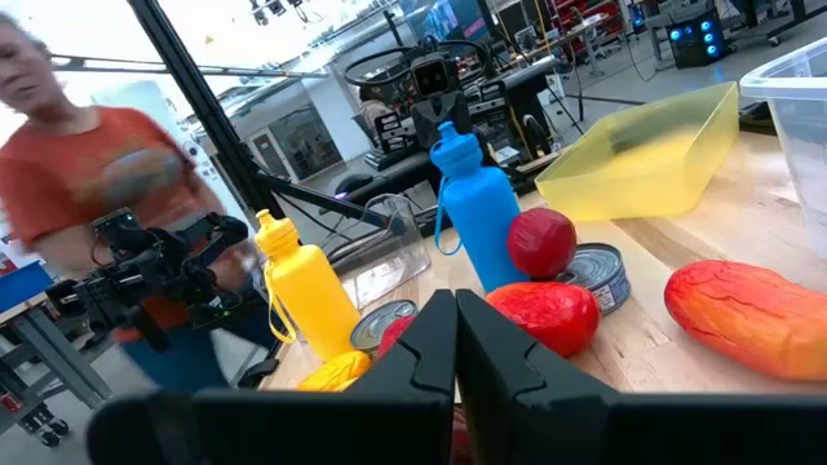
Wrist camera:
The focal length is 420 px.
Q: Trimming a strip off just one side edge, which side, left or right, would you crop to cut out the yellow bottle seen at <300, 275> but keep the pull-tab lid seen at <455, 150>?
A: left
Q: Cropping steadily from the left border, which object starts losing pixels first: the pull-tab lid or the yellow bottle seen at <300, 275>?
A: the yellow bottle
